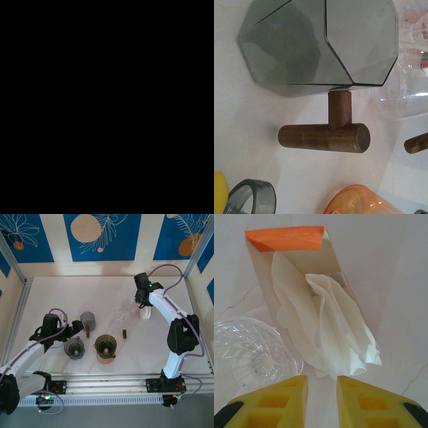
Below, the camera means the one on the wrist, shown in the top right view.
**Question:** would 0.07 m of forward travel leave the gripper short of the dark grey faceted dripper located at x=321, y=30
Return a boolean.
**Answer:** false

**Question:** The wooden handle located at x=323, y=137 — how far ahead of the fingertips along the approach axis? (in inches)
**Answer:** 2 in

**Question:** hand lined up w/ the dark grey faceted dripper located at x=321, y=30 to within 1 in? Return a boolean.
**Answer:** false

